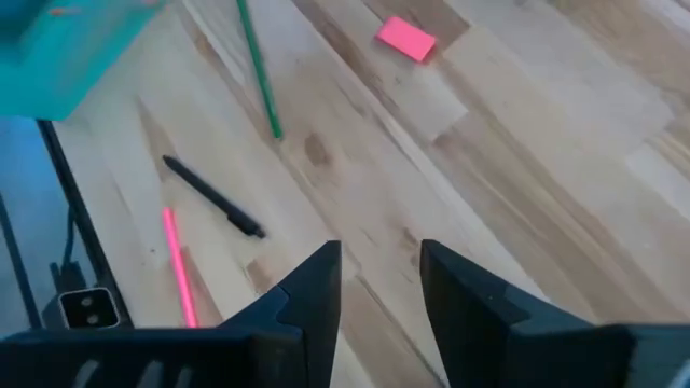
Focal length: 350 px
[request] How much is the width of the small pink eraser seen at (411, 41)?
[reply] The small pink eraser seen at (411, 41): about 21 mm.
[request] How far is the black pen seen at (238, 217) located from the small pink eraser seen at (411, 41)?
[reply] It's about 203 mm.
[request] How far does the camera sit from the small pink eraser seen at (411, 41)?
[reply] I'd say 273 mm.
